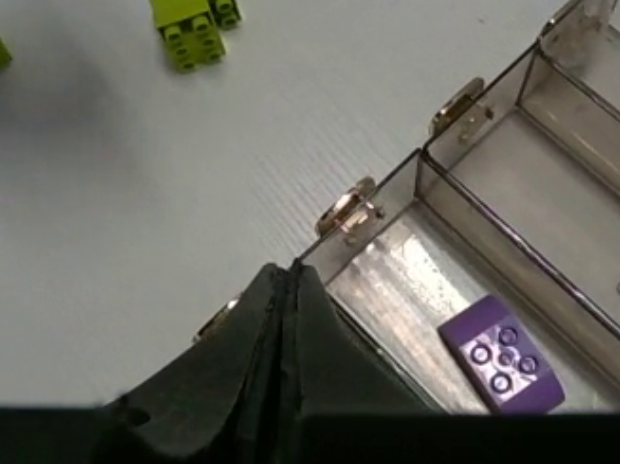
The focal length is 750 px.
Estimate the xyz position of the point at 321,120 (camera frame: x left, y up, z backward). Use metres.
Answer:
(-0.007, 0.064, -0.425)

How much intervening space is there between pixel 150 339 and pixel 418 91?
20.3 centimetres

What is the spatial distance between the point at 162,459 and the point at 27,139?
0.433 meters

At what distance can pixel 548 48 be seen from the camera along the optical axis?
14.59 inches

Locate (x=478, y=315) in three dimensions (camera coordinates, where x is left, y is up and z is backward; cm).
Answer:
(-8.3, -4.1, -36.7)

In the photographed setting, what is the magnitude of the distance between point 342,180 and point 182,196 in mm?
90

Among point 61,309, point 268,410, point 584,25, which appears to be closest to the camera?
point 268,410

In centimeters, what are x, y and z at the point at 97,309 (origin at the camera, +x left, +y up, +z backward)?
(11.4, -4.2, -40.5)

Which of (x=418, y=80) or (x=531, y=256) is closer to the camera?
(x=531, y=256)

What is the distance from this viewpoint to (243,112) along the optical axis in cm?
43.1

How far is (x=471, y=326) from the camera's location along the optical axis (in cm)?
36.4

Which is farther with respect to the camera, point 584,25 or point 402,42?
point 402,42

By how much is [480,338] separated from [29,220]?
25.7 cm

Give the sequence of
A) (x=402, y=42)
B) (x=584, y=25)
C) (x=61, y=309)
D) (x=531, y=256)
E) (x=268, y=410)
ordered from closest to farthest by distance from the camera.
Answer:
(x=268, y=410)
(x=531, y=256)
(x=584, y=25)
(x=61, y=309)
(x=402, y=42)

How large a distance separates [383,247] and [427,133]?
0.234ft

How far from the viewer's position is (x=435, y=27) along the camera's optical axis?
0.436 meters

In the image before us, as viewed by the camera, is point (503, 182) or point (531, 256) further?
point (503, 182)

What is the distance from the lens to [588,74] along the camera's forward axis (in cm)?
41.8

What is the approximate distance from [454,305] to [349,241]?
6.7cm

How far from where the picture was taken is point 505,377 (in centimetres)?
35.2

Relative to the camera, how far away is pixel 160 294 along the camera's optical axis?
0.404 metres

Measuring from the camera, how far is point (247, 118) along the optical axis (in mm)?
430

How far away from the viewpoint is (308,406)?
8.0 cm
